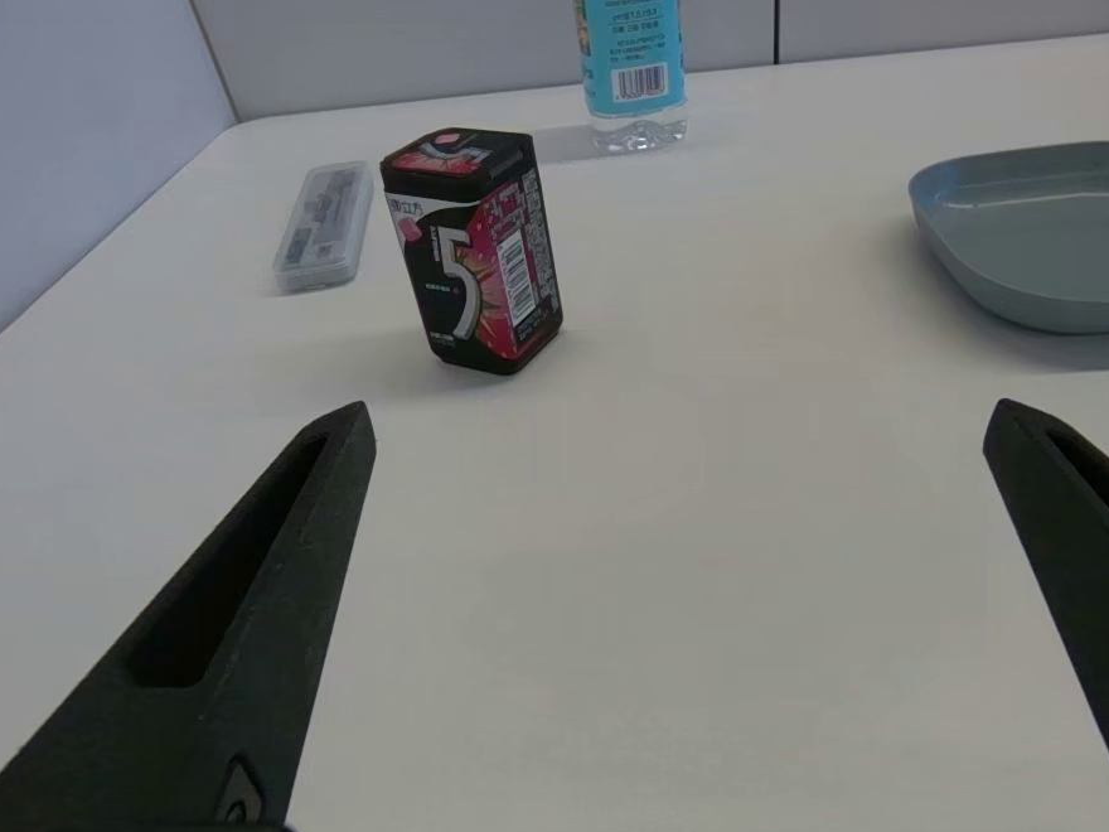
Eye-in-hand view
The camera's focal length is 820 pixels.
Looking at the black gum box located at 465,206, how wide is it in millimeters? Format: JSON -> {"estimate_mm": 52}
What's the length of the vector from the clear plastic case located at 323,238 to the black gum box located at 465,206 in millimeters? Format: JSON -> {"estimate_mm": 165}
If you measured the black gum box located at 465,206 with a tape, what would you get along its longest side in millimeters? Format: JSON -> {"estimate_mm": 88}
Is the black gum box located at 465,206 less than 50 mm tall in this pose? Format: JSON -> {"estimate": false}
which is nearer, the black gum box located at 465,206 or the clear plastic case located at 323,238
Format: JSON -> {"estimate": "black gum box"}
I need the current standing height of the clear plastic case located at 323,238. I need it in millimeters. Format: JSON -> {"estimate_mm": 15}
